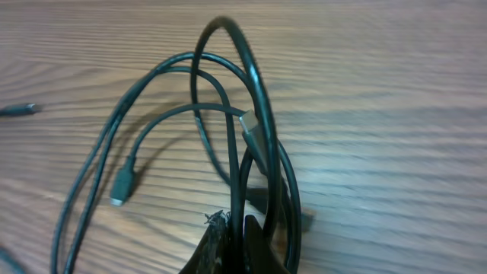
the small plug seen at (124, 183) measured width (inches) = 0.5
